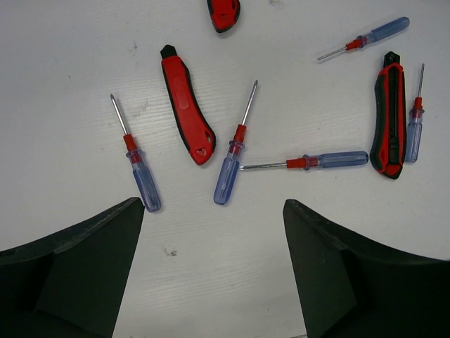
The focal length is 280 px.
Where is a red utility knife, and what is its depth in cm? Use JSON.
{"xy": [222, 22], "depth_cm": 33.7}
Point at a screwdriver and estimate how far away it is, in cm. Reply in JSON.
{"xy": [141, 172], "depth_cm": 34.1}
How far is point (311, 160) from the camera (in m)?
0.340
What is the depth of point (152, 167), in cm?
35.3
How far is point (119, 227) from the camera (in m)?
0.118
